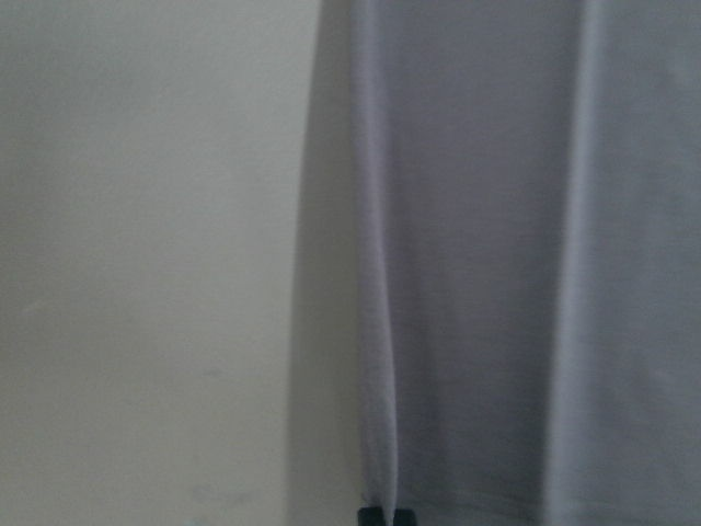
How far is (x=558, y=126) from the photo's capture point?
206 mm

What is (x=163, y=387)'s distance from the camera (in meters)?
0.174

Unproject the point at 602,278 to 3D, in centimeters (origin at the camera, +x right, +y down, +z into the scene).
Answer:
(10.1, 0.5, 20.4)

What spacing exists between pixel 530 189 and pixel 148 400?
0.530 feet

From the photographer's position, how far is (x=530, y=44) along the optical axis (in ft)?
0.678

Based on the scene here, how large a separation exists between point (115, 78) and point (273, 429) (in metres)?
0.135

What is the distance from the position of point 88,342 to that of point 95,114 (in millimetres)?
79

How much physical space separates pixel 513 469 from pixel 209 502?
110 mm

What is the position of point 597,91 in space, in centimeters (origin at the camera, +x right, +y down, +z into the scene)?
(10.2, -7.2, 21.0)

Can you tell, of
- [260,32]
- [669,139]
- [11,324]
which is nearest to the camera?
[11,324]

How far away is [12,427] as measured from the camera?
0.541ft

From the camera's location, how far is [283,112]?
0.188m

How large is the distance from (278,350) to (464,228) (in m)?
0.084

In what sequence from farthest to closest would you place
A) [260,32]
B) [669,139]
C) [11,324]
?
[669,139], [260,32], [11,324]

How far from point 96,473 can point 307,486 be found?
70mm

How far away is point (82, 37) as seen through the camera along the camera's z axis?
0.584ft

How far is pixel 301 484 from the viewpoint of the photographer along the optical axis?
17.9 centimetres

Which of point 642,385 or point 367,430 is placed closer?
point 367,430

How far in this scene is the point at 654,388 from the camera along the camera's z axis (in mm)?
204

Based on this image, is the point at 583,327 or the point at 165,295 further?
the point at 583,327

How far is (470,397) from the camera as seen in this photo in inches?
7.53

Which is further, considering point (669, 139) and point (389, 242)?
point (669, 139)

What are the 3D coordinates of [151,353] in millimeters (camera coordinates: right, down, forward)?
(-68, 30, 174)
